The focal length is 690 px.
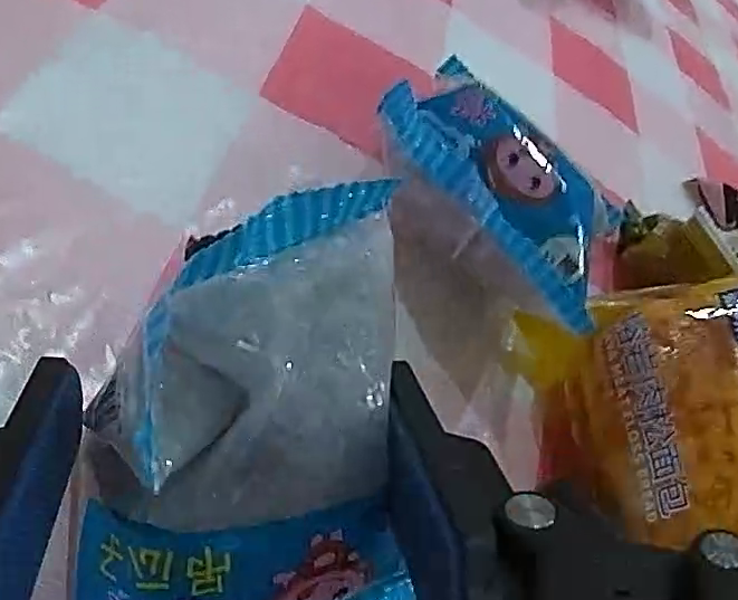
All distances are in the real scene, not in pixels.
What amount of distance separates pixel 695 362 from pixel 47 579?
15.2cm

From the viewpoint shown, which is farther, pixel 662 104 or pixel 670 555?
pixel 662 104

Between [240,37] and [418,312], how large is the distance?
101 mm

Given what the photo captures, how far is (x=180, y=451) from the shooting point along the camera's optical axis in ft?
0.304

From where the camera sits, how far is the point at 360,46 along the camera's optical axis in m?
0.228

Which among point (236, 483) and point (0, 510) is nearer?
point (0, 510)

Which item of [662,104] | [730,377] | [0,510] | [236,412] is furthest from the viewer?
[662,104]

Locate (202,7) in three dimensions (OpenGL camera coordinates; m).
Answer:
(-0.051, 0.093, -0.200)

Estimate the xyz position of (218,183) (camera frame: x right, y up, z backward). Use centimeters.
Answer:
(-3.8, 2.9, -17.1)

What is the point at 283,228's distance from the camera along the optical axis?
106 millimetres

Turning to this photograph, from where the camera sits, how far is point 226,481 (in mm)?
96

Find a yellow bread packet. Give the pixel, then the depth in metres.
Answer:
(680, 432), 0.157 metres

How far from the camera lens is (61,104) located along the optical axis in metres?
0.157

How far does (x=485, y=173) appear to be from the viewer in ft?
0.543

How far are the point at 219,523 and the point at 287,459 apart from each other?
1.4cm

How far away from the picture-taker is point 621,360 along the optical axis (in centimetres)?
16.6

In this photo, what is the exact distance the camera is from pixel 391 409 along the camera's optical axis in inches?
4.20

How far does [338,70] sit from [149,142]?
0.077 meters

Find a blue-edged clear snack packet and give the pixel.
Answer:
[245,432]
